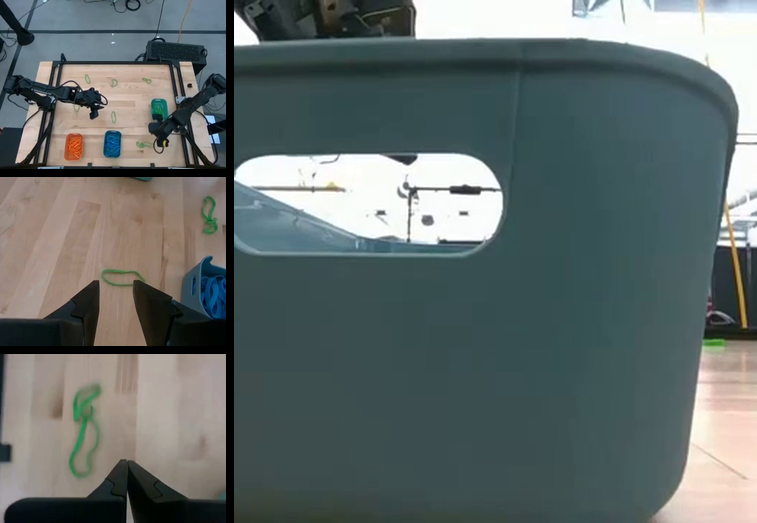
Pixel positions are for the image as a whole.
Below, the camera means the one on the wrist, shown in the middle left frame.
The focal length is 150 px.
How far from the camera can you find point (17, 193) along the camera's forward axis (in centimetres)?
29.7

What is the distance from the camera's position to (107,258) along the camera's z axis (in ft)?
0.915

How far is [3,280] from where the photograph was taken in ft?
0.749

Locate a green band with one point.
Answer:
(122,277)

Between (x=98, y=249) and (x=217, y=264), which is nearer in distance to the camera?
(x=98, y=249)

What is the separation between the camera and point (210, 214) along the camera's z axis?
374 millimetres

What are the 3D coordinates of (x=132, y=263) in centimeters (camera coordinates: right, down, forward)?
(3.6, 0.3, 28.4)

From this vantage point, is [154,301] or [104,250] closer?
[154,301]

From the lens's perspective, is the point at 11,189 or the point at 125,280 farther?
the point at 11,189

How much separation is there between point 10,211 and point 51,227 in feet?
0.283

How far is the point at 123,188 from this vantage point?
0.357 m

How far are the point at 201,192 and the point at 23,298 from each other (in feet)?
1.524

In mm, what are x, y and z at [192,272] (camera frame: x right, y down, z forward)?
(129, 19, 258)

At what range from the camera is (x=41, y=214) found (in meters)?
0.289

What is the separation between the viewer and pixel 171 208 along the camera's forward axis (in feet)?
1.177

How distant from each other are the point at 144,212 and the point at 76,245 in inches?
6.61

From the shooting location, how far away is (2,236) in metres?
0.256

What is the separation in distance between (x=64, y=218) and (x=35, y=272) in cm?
12.1
